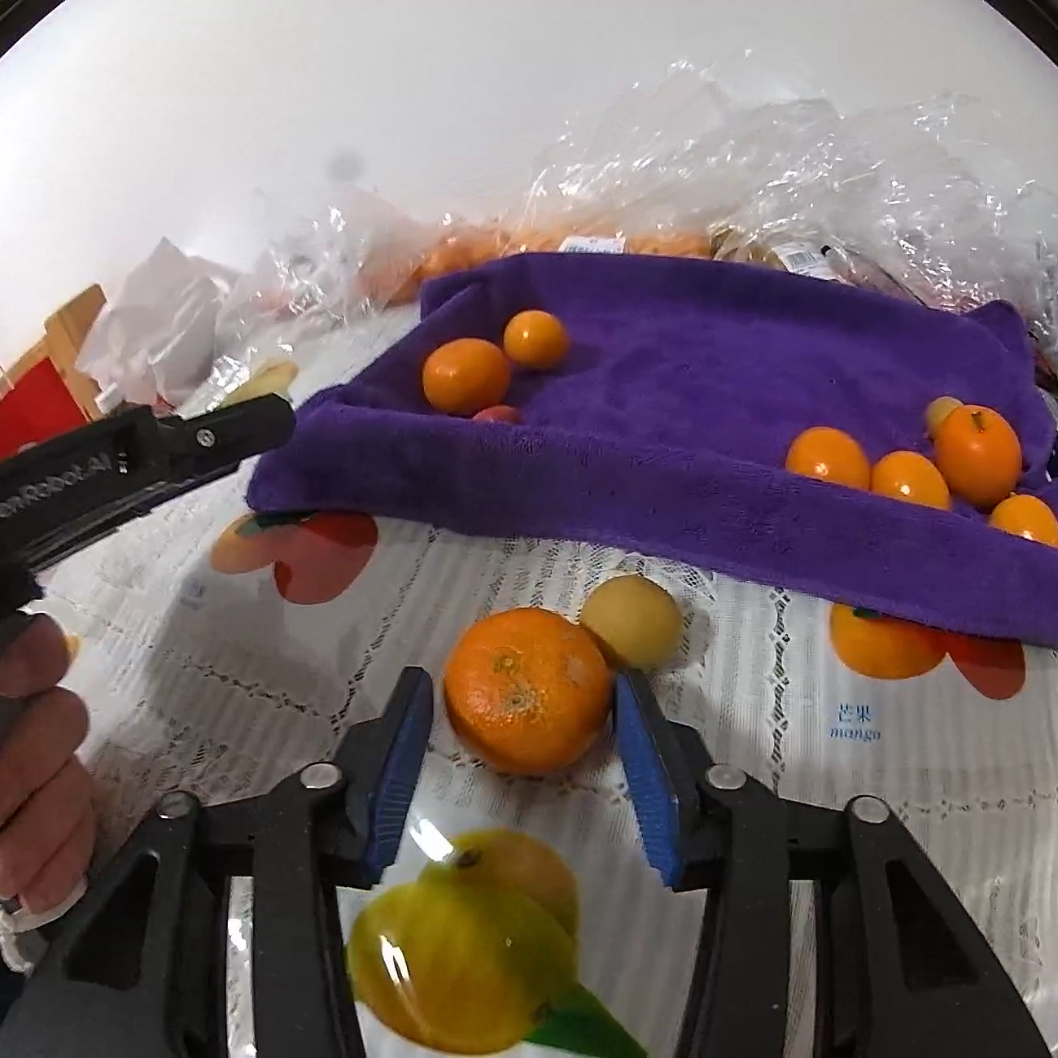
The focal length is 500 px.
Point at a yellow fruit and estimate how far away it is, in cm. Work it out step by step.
Pixel: (631, 621)
Opposite edges: (599, 584), (673, 658)
Size in the image = sqrt((673 - 599)**2 + (658 - 584)**2) = 105 px
True size ~ 2.9 cm
Depth = focal length * true size / size in the image = 500 * 2.9 / 105 = 13.8 cm
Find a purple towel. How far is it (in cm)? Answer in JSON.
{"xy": [676, 408], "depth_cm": 20.7}
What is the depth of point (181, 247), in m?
0.50
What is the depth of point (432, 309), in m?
0.27
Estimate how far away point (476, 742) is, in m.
0.11
